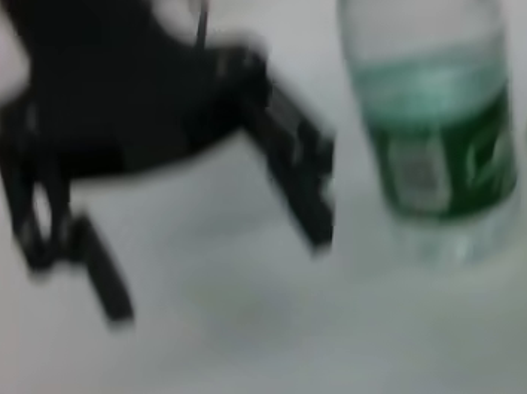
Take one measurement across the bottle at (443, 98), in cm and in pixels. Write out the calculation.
True size ≈ 5.4 cm
Edges: (360, 106), (506, 93)
Size in pixels = √((506 - 360)² + (106 - 93)²) = 147 px
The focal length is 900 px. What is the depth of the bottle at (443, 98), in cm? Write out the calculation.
Distance = focal length · true size / size in pixels = 900 · 5.4 / 147 = 33.1 cm
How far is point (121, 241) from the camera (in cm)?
43.5
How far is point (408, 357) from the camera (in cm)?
35.5
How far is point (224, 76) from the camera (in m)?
0.32
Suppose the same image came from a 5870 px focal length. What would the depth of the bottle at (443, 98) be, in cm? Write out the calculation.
Distance = focal length · true size / size in pixels = 5870 · 5.4 / 147 = 215.6 cm
